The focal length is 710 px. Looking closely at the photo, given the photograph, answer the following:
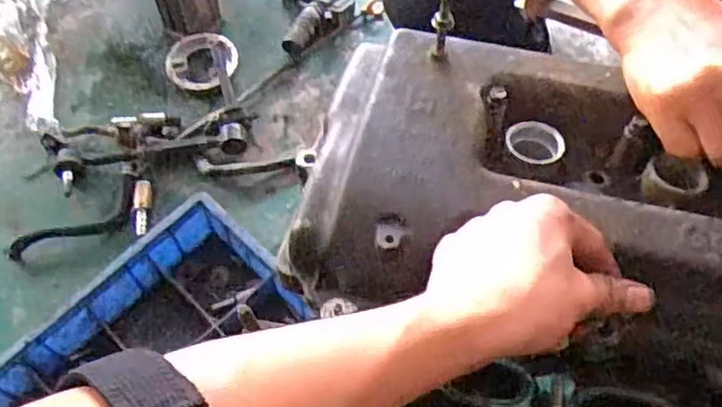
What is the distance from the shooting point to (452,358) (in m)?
0.280

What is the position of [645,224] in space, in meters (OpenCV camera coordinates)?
(0.157, 0.011, 0.389)

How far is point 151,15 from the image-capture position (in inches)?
50.95

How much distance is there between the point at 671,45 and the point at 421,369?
0.271 m

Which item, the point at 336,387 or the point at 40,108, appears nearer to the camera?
the point at 336,387

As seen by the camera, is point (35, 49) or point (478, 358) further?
point (35, 49)

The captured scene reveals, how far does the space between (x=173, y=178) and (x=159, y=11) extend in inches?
13.17

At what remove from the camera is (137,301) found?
980 mm

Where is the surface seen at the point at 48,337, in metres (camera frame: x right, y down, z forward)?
(-0.409, 0.175, 0.926)

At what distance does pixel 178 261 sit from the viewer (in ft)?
3.294

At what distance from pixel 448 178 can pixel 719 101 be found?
15.5 centimetres

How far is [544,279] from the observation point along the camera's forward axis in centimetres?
32.0

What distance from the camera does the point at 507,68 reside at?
1.499 ft

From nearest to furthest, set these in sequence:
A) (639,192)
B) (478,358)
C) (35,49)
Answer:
(478,358)
(639,192)
(35,49)

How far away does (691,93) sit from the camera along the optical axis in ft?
1.304

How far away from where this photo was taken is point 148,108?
118.5 centimetres

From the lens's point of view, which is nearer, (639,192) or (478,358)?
(478,358)

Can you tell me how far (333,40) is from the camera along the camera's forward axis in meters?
1.248

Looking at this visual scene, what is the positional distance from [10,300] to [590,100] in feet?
2.979

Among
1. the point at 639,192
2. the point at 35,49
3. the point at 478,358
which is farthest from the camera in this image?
the point at 35,49

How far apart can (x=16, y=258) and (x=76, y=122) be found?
24.9 cm

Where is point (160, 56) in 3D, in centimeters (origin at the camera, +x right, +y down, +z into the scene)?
(-35.5, -26.2, 125.5)

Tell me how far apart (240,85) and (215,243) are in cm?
30.4
